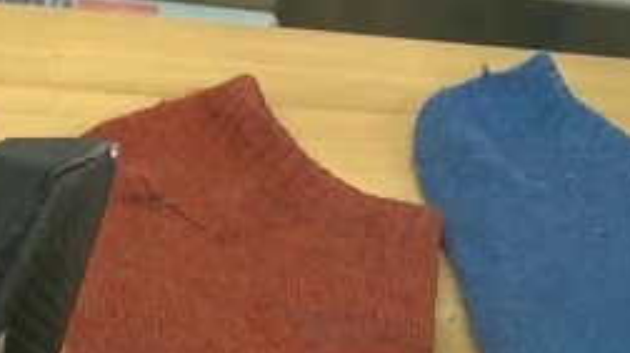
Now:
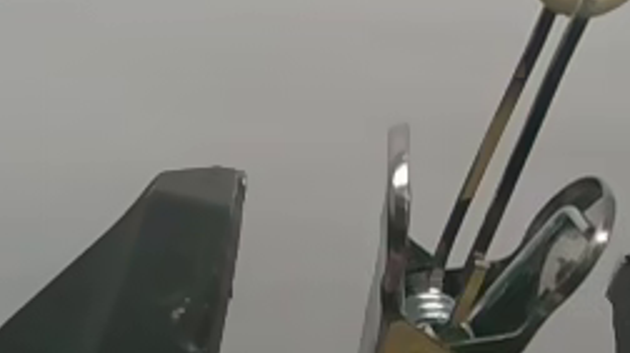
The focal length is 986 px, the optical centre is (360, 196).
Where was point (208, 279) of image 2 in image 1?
on the gripper
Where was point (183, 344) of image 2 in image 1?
on the gripper
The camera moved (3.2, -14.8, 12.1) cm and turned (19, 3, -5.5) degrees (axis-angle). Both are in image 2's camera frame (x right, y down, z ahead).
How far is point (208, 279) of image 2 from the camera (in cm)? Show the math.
In image 1: it moves with the camera, so can't triangulate
Estimated depth ≈ 7.6 cm
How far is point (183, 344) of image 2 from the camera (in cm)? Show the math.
In image 1: it moves with the camera, so can't triangulate
Estimated depth ≈ 6.9 cm
